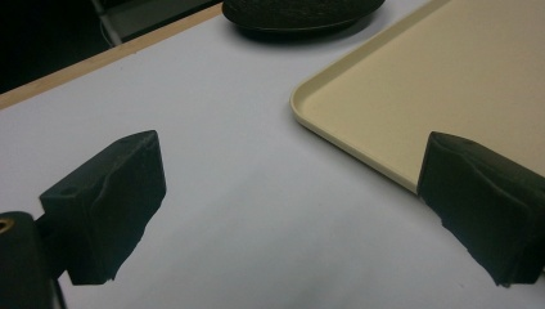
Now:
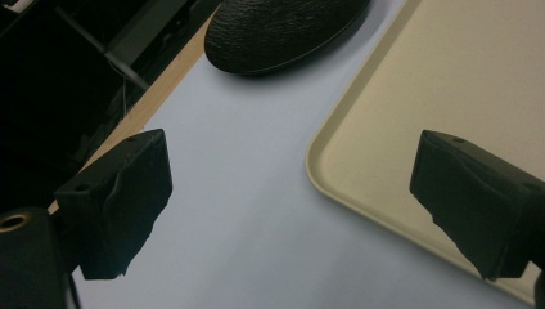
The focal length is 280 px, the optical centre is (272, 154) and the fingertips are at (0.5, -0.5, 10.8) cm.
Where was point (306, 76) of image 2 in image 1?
[307, 50]
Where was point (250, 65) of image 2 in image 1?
[260, 21]
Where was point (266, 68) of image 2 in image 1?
[275, 29]
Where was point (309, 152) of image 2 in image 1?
[297, 90]
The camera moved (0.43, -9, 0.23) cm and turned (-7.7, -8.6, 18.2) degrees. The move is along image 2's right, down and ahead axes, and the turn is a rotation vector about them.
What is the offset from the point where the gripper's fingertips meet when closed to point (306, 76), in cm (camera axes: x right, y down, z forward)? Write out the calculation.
Same point in image 1: (307, 50)
Lens distortion: small
Without the rotation = (307, 50) rotated by (7.7, 8.6, -18.2) degrees = (310, -11)
Parallax in y = -11 - 76 = -87 px
Pixels from centre = -11 - 154 = -165 px
Depth = (focal length * move down - pixels from centre * move ahead) / parallax = (280 * (-9) - (-165) * 0.23) / (-87) = (-2520 - (-37.95)) / (-87) = -2482.05 / (-87) = 28.5 cm
Right of the camera = (x - centre x) * depth / focal length = (306 - 272) * 28.5 / 280 = 3.5 cm
Down from the camera = (y - centre y) * depth / focal length = (76 - 154) * 28.5 / 280 = -7.9 cm
From the fingertips = (right, down, depth) - fingertips = (3.5, -7.9, 28.5) - (0.5, -0.5, 10.8) = (3.0, -7.4, 17.7) cm
Would the fingertips close on that exact spot? no
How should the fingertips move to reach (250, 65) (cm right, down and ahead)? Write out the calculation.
Same point in image 1: (260, 21)
Lens distortion: small
Without the rotation = (260, 21) rotated by (7.7, 8.6, -18.2) degrees = (252, -22)
Parallax in y = -22 - 65 = -87 px
Pixels from centre = -22 - 154 = -176 px
Depth = (focal length * move down - pixels from centre * move ahead) / parallax = (280 * (-9) - (-176) * 0.23) / (-87) = (-2520 - (-40.48)) / (-87) = -2479.52 / (-87) = 28.5 cm
Right of the camera: about -2.3 cm
Down from the camera: about -9.2 cm
From the fingertips = (right, down, depth) - fingertips = (-2.3, -9.2, 28.5) - (0.5, -0.5, 10.8) = (-2.8, -8.7, 17.7) cm
Would the fingertips close on that exact spot? no
